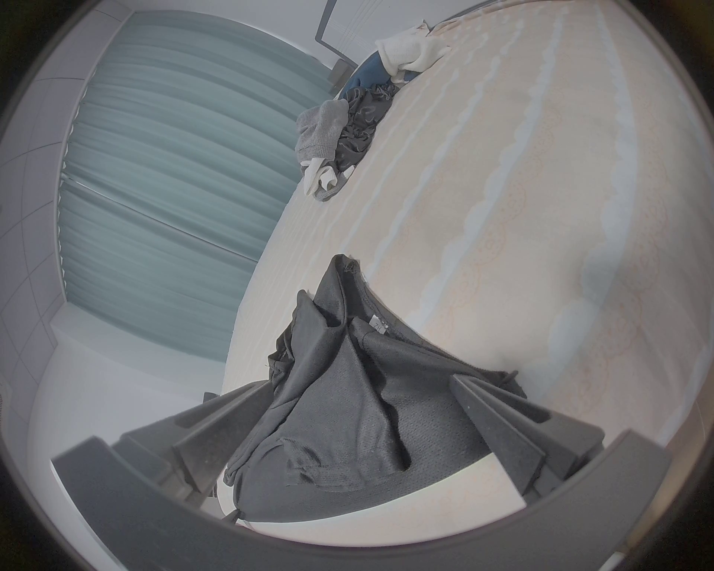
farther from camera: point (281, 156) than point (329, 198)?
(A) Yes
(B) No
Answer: A
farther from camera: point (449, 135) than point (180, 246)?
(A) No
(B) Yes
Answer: A
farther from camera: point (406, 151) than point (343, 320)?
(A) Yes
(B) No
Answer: A
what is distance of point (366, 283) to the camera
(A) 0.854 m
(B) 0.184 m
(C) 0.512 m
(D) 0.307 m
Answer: B
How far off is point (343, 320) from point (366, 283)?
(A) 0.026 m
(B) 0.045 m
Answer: B
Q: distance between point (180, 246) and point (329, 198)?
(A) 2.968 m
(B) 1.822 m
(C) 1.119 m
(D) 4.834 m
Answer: B
